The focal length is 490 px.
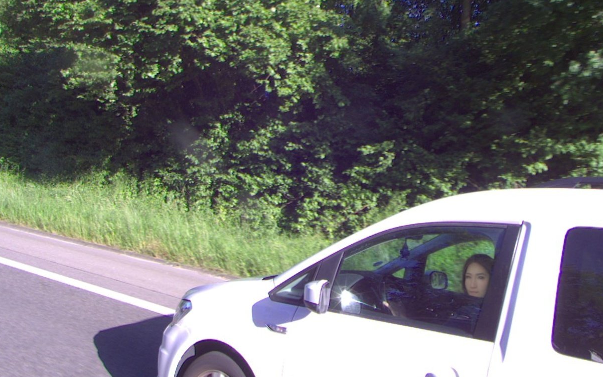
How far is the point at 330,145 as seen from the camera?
1421 centimetres

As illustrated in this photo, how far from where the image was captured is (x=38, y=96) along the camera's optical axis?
20894mm

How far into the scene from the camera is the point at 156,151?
16678mm

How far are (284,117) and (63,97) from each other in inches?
429

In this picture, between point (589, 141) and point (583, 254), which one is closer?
point (583, 254)

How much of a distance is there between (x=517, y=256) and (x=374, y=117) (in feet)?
37.7

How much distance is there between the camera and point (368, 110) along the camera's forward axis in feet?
44.9

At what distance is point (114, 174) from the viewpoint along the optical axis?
58.9 ft

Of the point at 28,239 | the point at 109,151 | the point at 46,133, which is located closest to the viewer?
the point at 28,239

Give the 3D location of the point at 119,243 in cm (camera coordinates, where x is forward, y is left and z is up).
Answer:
(1173, 433, -127)

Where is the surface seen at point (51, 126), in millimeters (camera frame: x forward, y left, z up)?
(20418, 10260, 2424)

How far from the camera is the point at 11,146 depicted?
21.6 meters

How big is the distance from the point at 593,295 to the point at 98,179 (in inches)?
717

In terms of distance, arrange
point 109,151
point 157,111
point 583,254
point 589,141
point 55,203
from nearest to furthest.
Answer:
point 583,254
point 589,141
point 55,203
point 157,111
point 109,151

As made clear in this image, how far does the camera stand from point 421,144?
12.4 meters

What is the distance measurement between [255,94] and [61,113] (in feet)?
32.3

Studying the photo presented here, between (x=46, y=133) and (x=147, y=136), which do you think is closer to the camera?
(x=147, y=136)

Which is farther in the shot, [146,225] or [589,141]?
[146,225]

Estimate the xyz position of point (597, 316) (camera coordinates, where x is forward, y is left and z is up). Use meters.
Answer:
(2.17, -1.33, -0.55)

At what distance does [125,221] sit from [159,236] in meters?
1.14

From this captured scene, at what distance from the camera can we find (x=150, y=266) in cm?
996

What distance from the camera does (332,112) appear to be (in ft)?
41.7

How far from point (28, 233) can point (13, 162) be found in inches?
389
